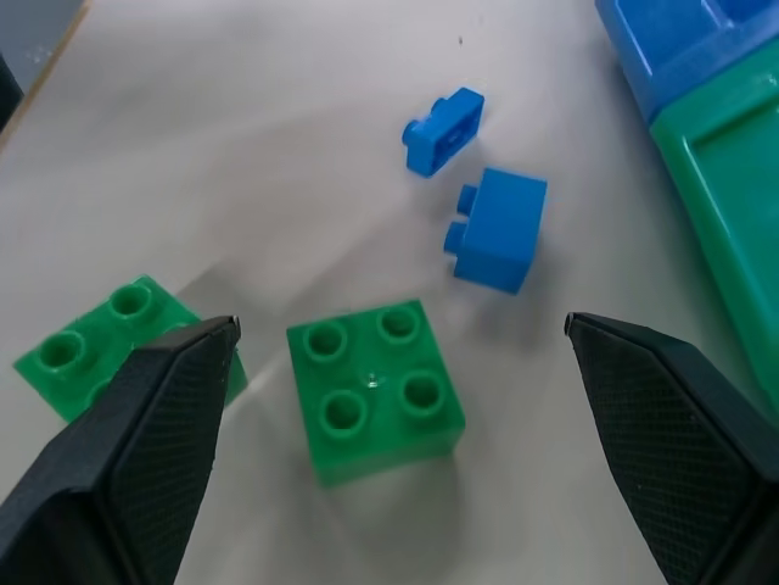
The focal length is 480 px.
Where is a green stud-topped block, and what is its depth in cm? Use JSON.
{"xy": [380, 405], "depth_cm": 10.0}
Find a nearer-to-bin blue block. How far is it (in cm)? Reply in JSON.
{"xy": [672, 43], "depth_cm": 14.3}
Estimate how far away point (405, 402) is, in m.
0.098
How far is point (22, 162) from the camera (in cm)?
16.1
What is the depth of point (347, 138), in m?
0.172
